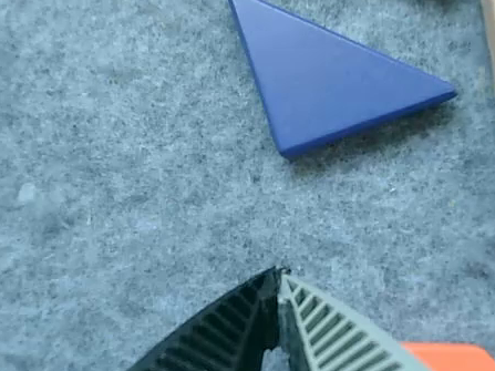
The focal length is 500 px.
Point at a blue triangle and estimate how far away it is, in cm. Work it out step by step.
Pixel: (328, 86)
Edges: (289, 157), (343, 37)
Size in pixels = √((343 - 289)² + (157 - 37)²) = 132 px
Actual size ≈ 3.3 cm
Distance = focal length × actual size / size in pixels = 500 × 3.3 / 132 = 12.5 cm
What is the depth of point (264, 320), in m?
0.112
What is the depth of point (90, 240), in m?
0.139
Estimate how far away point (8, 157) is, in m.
0.144
